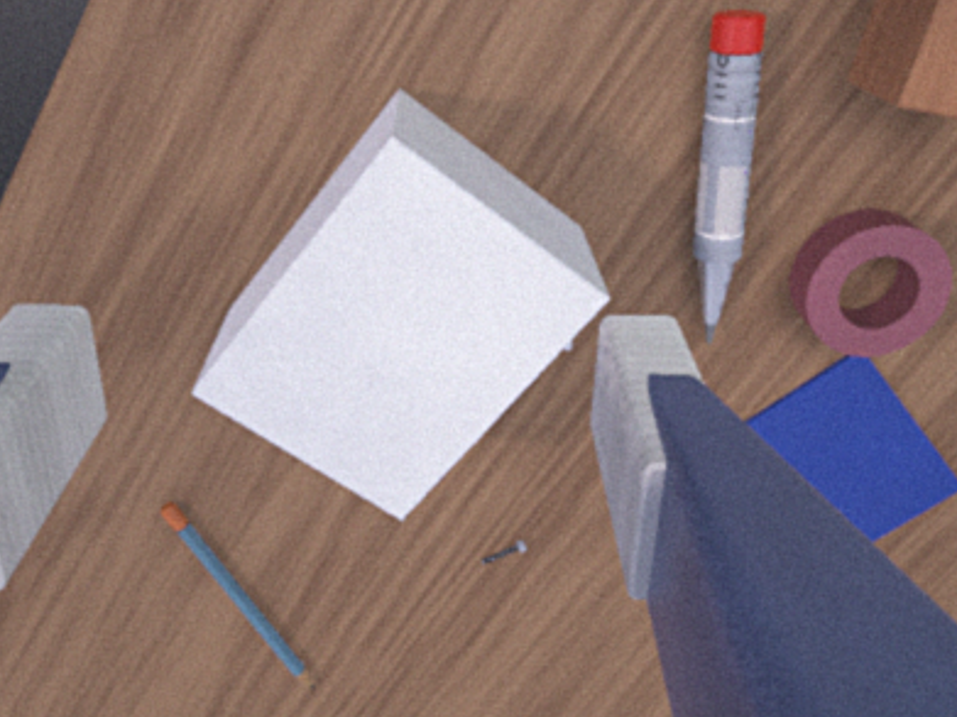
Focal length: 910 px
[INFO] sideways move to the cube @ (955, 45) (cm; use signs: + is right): +17.5
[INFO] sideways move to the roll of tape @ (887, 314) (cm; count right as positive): +18.8
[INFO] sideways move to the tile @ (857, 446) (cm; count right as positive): +19.2
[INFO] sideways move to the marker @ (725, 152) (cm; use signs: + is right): +11.2
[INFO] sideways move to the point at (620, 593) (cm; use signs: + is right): +9.2
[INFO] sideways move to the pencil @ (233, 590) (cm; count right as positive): -9.1
